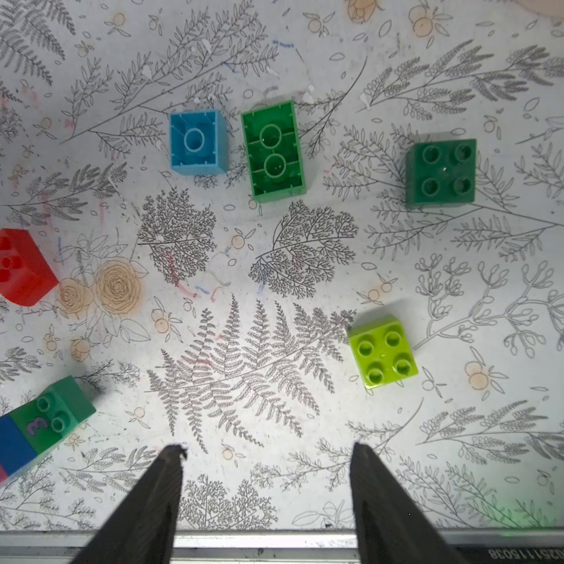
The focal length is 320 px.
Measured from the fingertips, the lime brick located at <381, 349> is eleven centimetres away.
